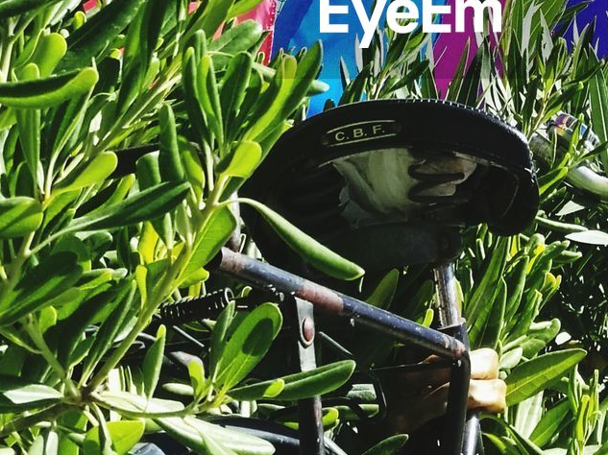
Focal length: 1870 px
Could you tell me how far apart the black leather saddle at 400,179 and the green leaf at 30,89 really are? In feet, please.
approximately 1.5 ft
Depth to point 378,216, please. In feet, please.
approximately 4.7 ft
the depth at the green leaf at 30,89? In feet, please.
approximately 3.3 ft
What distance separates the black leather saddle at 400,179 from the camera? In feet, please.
approximately 4.6 ft
